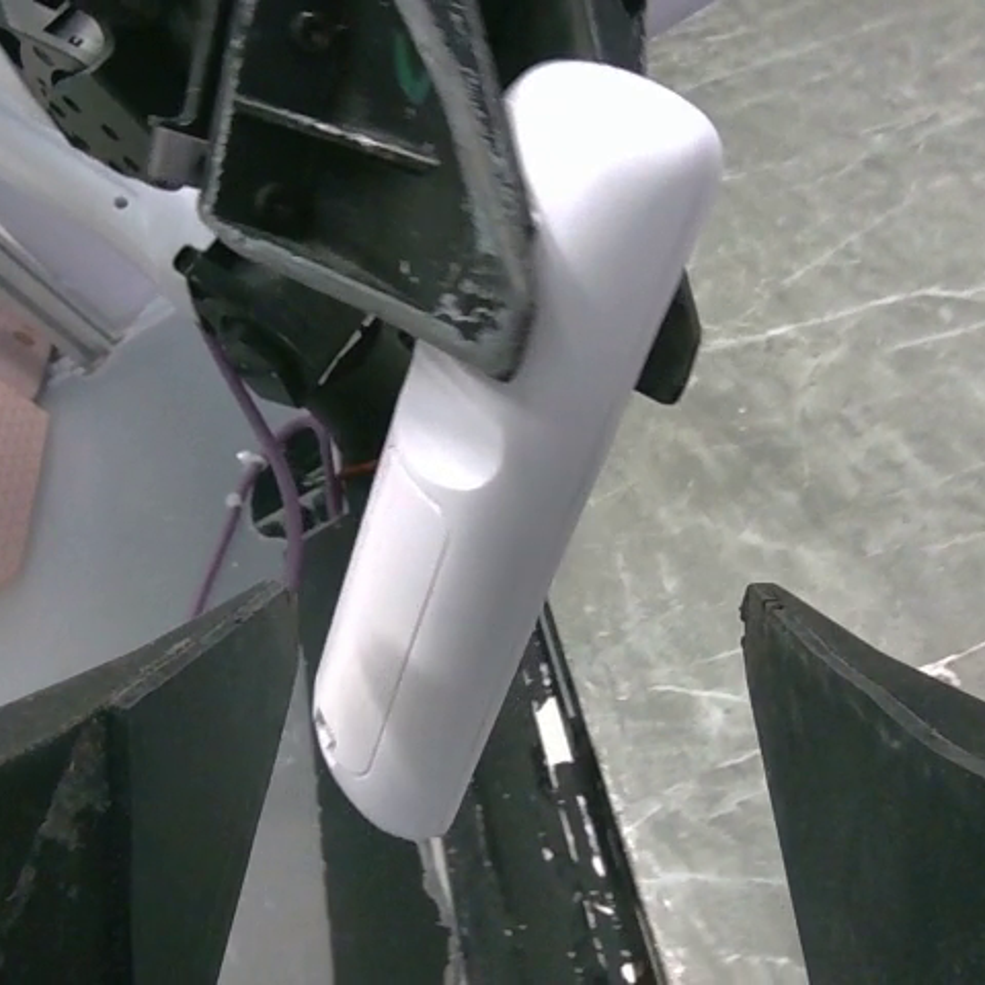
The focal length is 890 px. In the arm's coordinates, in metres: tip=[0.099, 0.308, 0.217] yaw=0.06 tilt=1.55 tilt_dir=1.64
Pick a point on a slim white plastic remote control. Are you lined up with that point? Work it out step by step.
Slim white plastic remote control: pixel (487, 470)
Going straight down, the gripper lands at: (515, 600)
Gap right in the picture: about 0.007 m, after correcting for the viewing angle (in raw pixels, the point is left of the landing spot)
Gap up in the picture: about 0.010 m
Picture right, in the arm's axes = (cos(yaw), sin(yaw)) = (cos(0.06), sin(0.06)) = (0.998, 0.060)
Picture up, in the arm's axes = (-sin(yaw), cos(yaw)) = (-0.060, 0.998)
Move = gap right * picture right + gap up * picture up = 0.007 * (0.998, 0.060) + 0.010 * (-0.060, 0.998) = (0.006, 0.010) m
New position = tip + move = (0.099, 0.308) + (0.006, 0.010) = (0.105, 0.318) m
Distance to move = sqrt(0.006^2 + 0.010^2) = 0.012 m
Lined up (within 0.02 m)? 0.012 < 0.02, so yes
